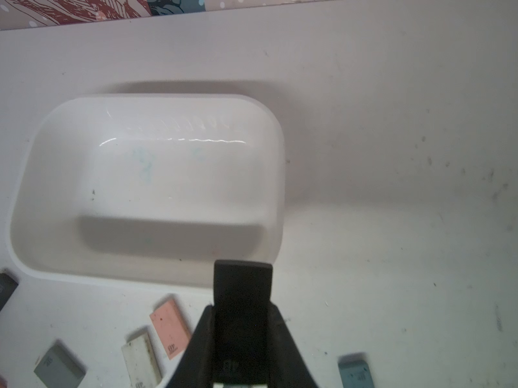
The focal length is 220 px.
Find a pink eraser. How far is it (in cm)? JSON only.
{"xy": [174, 333], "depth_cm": 21.3}
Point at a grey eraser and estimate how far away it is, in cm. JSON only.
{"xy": [59, 372], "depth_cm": 21.4}
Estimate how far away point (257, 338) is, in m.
0.087
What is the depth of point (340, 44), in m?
0.281
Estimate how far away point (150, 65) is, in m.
0.301
